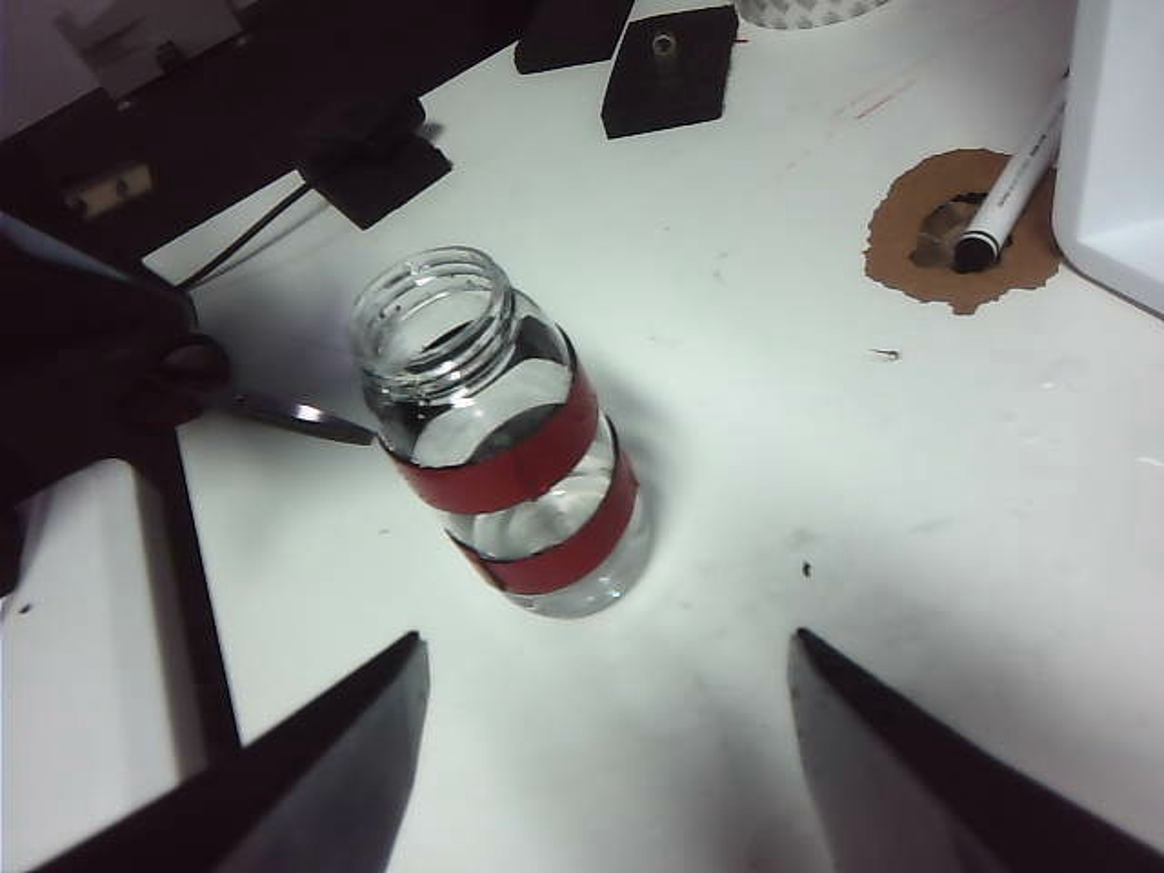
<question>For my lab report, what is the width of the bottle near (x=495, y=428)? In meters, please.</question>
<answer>roughly 0.060 meters</answer>
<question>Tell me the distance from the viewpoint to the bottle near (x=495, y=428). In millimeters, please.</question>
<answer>roughly 225 millimeters</answer>
